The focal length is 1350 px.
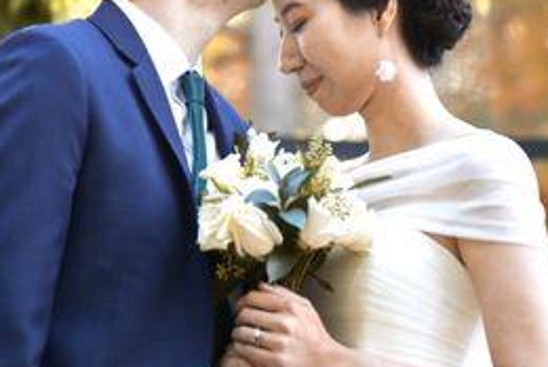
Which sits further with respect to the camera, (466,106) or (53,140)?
(466,106)

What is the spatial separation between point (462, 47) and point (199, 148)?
770 cm

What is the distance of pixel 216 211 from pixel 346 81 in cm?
53

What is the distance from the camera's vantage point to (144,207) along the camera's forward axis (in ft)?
7.31

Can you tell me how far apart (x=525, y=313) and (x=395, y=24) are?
2.08 feet

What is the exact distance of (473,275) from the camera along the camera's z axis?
7.79ft

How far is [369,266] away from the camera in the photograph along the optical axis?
2439 millimetres

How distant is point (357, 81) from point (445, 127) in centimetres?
19

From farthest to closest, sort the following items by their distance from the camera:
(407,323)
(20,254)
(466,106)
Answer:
(466,106)
(407,323)
(20,254)

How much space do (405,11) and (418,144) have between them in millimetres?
254

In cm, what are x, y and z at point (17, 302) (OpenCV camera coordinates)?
(-39, 18, 203)

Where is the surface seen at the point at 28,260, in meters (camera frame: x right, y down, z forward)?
(-0.37, 0.12, 2.05)

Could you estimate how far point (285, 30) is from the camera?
8.51 ft

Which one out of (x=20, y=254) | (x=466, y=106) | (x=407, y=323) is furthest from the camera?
(x=466, y=106)

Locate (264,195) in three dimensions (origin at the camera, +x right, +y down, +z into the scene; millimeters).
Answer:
(-16, 19, 2192)

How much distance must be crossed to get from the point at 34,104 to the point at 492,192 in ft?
2.64

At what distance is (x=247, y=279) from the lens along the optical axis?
234cm

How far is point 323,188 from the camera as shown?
228cm

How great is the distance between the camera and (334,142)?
3893 millimetres

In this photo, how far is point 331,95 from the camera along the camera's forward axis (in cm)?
260

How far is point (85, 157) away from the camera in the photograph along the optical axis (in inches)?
87.3

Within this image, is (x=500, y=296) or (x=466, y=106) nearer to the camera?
(x=500, y=296)
